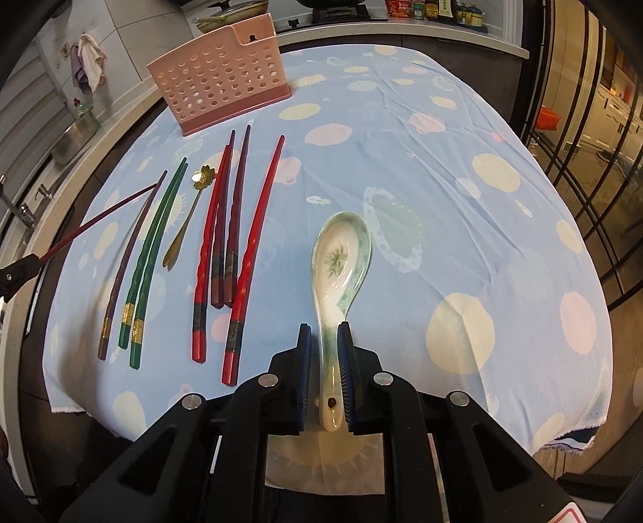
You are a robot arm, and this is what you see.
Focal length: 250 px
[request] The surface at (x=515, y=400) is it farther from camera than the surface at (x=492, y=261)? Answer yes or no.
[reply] No.
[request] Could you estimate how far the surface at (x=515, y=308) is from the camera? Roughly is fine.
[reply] 0.12 m.
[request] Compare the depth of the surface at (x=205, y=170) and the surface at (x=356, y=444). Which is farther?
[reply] The surface at (x=205, y=170).
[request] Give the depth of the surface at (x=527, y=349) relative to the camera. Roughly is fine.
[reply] 0.11 m.
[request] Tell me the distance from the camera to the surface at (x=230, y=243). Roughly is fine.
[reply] 0.17 m.
